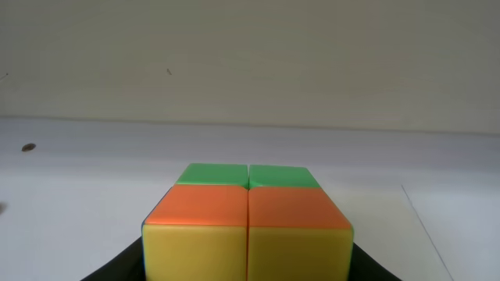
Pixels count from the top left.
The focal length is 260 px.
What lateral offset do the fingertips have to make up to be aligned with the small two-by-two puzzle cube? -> 0.5cm to the right
